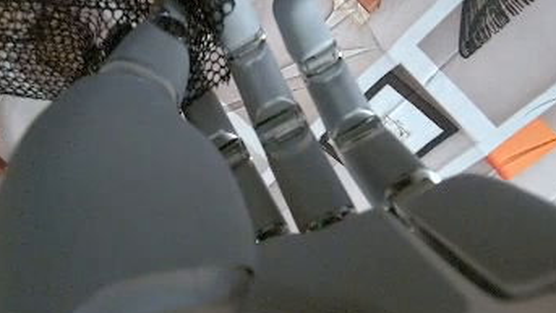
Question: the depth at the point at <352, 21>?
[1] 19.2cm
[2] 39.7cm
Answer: 2

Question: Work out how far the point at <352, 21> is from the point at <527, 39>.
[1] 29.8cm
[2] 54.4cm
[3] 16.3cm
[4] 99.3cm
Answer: 3

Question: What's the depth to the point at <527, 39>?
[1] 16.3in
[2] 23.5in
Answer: 1

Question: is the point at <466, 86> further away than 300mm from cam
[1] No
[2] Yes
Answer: 2

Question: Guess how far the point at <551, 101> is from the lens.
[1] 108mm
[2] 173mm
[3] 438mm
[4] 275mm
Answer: 3

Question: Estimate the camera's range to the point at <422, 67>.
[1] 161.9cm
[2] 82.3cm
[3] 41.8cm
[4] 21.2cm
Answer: 3

